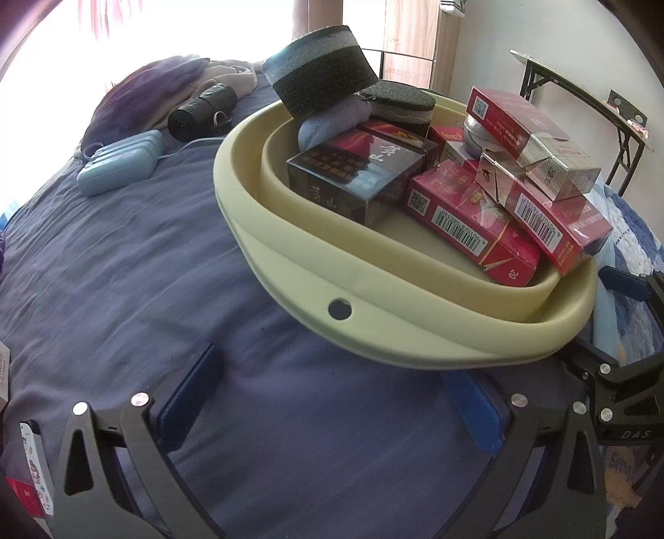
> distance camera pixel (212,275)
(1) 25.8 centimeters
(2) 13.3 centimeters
2
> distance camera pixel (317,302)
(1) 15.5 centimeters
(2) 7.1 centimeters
2
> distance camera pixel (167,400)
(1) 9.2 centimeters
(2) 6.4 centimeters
2
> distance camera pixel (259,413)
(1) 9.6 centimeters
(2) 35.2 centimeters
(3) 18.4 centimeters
1
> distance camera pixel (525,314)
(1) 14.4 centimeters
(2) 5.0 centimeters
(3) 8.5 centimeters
3
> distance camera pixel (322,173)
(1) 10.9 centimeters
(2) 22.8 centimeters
1
